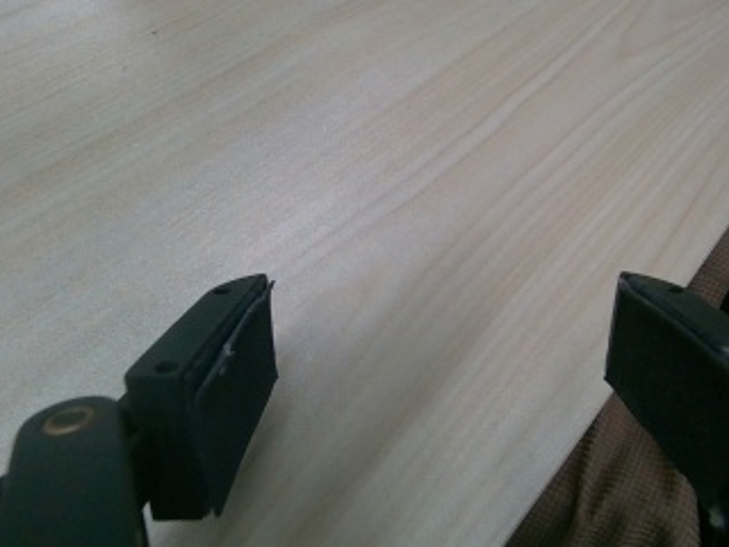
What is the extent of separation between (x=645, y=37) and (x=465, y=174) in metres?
0.11

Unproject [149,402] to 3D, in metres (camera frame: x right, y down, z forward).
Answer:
(-0.028, 0.017, 0.065)

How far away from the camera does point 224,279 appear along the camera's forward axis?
0.423 feet

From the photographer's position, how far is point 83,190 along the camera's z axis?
0.13 metres

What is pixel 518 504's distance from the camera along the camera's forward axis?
12.5 centimetres

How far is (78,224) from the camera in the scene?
0.13 m

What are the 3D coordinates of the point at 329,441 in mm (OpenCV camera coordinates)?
(-8, 41, 121)

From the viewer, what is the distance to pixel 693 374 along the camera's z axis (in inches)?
2.84

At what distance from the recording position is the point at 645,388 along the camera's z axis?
85 millimetres

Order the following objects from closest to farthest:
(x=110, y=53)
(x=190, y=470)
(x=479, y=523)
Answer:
(x=190, y=470) < (x=479, y=523) < (x=110, y=53)

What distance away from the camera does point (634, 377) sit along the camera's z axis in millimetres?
88

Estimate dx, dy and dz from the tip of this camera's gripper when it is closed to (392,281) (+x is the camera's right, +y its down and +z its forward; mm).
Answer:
(-8, -5, 25)

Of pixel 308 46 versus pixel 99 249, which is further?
pixel 308 46

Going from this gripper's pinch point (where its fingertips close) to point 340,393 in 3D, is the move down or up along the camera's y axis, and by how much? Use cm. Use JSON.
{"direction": "down", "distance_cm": 2.3}

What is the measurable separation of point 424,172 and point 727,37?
166 mm

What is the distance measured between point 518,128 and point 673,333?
0.10m

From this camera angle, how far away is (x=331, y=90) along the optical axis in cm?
15.4

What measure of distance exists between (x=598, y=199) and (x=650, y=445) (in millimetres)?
108

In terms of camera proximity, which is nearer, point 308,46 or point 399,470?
point 399,470

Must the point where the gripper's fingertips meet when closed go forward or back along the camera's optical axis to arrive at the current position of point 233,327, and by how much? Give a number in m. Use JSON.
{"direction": "back", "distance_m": 0.033}

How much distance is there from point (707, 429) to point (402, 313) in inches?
3.06

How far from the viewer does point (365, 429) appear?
0.12 metres

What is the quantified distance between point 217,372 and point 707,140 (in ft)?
0.65

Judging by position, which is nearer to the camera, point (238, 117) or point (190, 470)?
point (190, 470)

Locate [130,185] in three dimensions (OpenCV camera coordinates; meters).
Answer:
(-0.061, -0.023, 0.132)

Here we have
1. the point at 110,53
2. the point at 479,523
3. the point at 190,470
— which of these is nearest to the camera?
the point at 190,470

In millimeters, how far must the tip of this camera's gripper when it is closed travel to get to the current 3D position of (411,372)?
26
